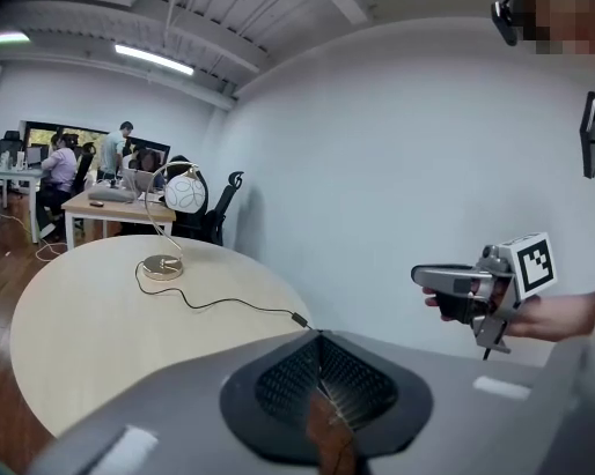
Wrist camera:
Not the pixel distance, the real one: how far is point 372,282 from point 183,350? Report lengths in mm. Around 824 millimeters, point to point.
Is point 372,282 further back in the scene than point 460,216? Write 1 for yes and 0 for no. 1
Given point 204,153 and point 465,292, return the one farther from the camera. That would be point 204,153.
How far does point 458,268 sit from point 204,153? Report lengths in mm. Around 3784 millimeters, point to point.
